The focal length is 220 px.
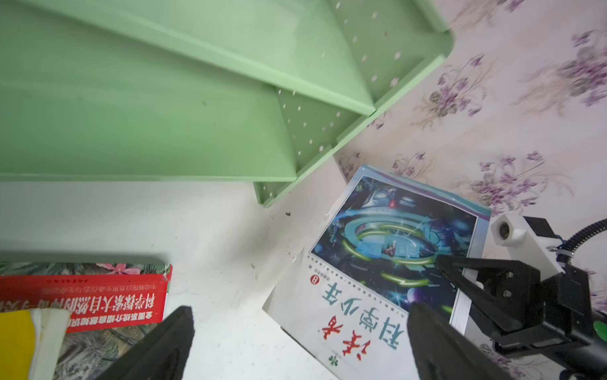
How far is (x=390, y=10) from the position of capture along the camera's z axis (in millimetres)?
238

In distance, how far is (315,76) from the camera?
0.619 feet

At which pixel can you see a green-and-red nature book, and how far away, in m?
[93, 296], 0.237 m

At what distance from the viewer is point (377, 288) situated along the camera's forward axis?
9.88 inches

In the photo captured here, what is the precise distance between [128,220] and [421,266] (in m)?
0.383

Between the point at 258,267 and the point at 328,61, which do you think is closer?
the point at 328,61

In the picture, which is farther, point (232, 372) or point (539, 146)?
point (539, 146)

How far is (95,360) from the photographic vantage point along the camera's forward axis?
220 mm

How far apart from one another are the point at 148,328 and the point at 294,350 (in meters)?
0.218

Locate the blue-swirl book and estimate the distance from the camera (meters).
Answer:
[384, 262], 0.268 meters

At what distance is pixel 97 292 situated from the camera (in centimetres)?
24.0

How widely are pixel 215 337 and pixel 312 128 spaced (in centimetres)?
31.0

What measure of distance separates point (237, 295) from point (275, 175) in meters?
0.184

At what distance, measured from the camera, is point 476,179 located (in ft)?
1.665

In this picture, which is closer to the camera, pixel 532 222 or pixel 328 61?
pixel 328 61

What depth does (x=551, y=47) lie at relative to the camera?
40.1cm

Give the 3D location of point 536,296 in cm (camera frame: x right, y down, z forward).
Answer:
(22.7, 9.7, 21.5)

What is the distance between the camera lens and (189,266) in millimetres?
323

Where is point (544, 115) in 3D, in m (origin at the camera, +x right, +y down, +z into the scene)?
(0.457, -0.132, 0.420)
